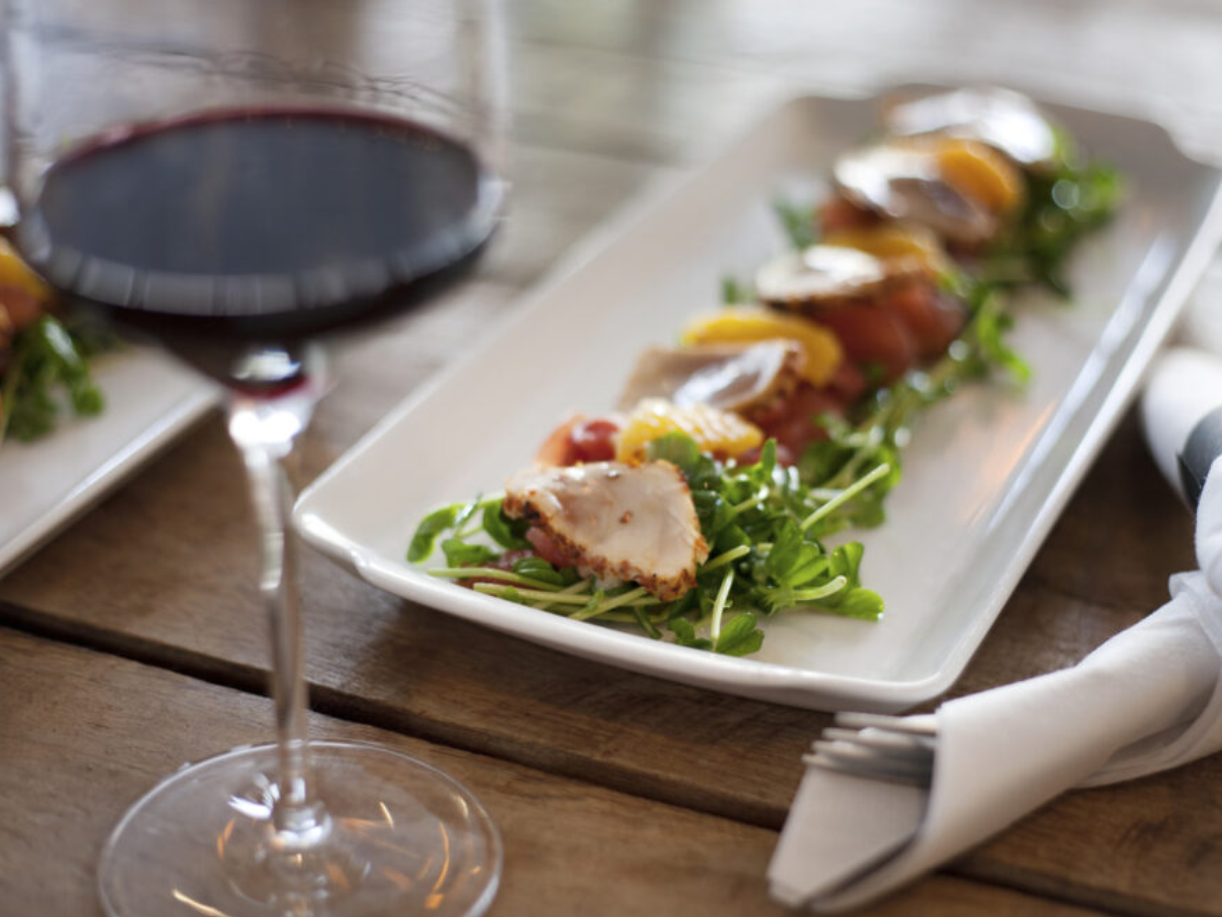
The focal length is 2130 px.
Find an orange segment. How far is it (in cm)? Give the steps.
Pixel: (770, 330)
Edge pixels: (696, 317), (843, 355)
Size in the image = sqrt((843 - 696)^2 + (355 - 317)^2) = 152 px
Physical size: about 4.5 cm
Depth = focal length * physical size / size in the image = 2130 * 4.5 / 152 = 63.1 cm
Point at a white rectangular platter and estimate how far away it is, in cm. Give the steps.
Pixel: (946, 462)
Edge pixels: (296, 519), (1168, 325)
Size in the image = sqrt((1168 - 296)^2 + (519 - 325)^2) = 893 px
Physical size: about 25.5 cm
Depth = focal length * physical size / size in the image = 2130 * 25.5 / 893 = 60.8 cm
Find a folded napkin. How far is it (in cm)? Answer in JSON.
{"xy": [1031, 750], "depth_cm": 44.8}
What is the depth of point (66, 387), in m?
0.580
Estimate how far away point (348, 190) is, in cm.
42.6
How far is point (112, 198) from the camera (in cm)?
42.2
